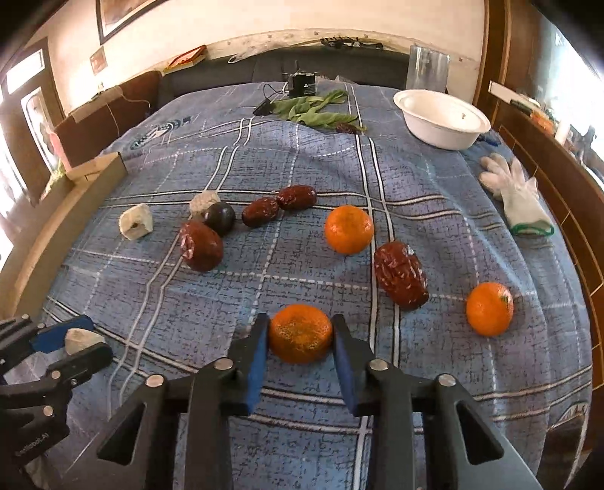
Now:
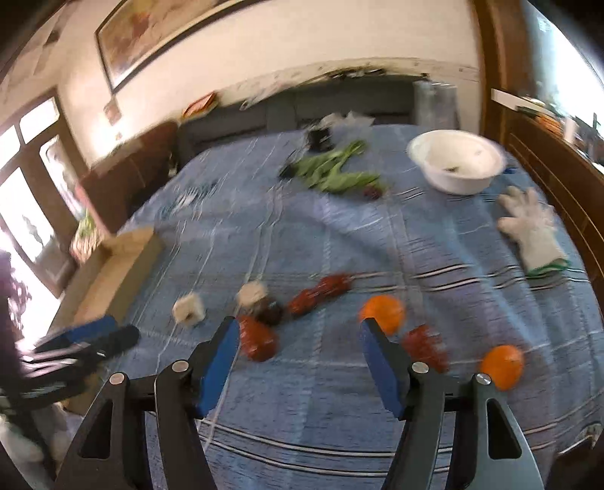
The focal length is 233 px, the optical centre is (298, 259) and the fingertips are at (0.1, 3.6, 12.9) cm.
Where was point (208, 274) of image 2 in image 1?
[163, 192]
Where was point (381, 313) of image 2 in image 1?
[348, 225]
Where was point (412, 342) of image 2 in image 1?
[385, 258]
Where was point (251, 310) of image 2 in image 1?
[200, 215]
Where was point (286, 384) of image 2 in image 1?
[227, 301]
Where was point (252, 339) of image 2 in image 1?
[194, 240]
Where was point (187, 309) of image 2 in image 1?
[131, 219]
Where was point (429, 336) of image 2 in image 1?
[404, 255]
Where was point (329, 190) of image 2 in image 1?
[302, 123]
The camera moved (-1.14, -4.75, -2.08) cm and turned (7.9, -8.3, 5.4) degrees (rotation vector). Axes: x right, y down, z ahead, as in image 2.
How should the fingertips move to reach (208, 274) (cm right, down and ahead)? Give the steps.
Same point in image 1: (163, 192)
Lens distortion: too large to triangulate
Estimated depth ~ 26.3 cm
Right of the camera ~ -10.8 cm
Down from the camera ~ 1.8 cm
From the fingertips = (right, down, depth) - fingertips = (-10.8, 1.8, 26.3) - (0.1, 3.6, 12.9) = (-10.9, -1.8, 13.4) cm
Between the fingers? no
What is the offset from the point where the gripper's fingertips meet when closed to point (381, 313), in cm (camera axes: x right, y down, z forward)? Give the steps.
Same point in image 1: (348, 225)
Lens distortion: too large to triangulate
Estimated depth ~ 16.0 cm
Right of the camera ~ 6.0 cm
Down from the camera ~ 3.9 cm
From the fingertips = (right, down, depth) - fingertips = (6.0, 3.9, 16.0) - (0.1, 3.6, 12.9) = (5.9, 0.3, 3.1) cm
Between the fingers? no
